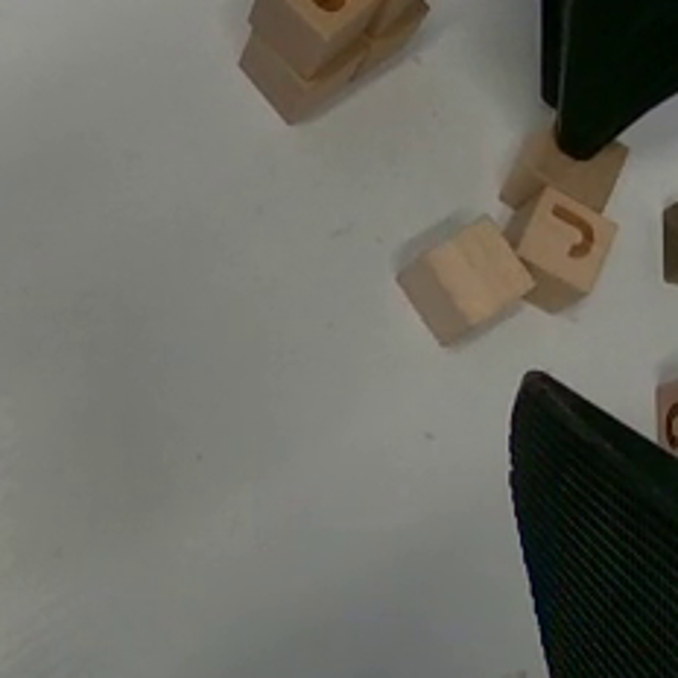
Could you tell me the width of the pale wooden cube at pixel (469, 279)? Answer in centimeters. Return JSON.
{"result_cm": 3.9}
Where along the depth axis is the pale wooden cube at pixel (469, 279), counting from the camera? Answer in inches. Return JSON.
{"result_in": 15.0}
